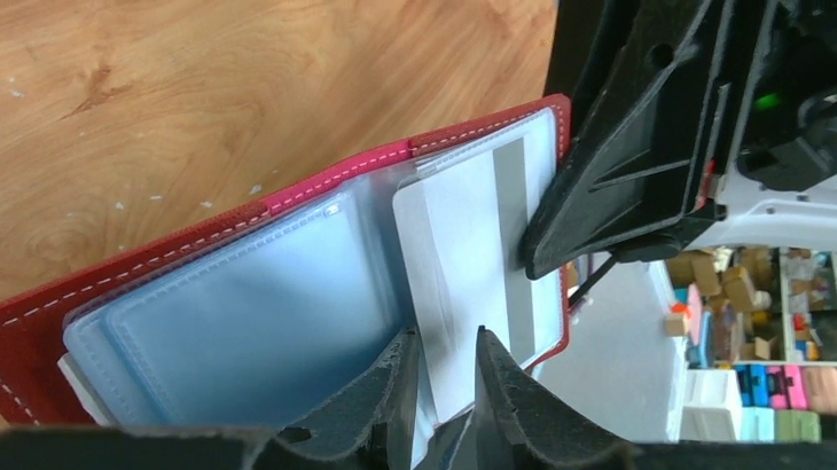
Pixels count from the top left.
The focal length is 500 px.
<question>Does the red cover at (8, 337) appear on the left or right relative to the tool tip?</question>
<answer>left</answer>
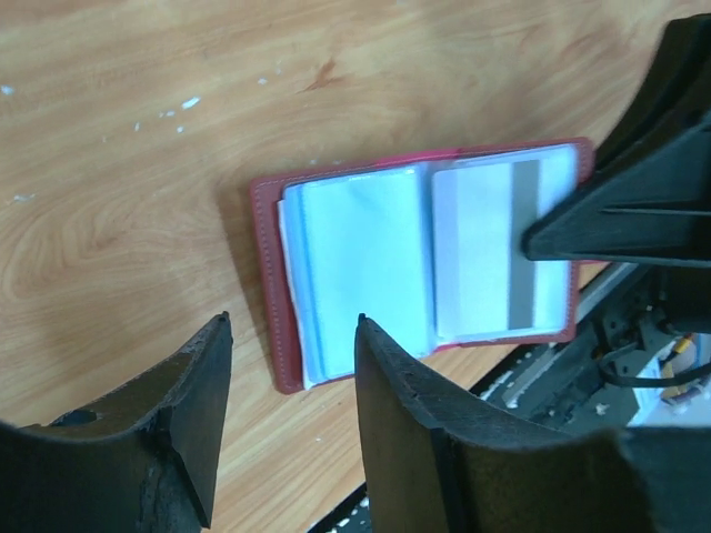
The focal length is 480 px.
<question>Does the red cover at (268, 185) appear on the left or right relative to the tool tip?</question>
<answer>left</answer>
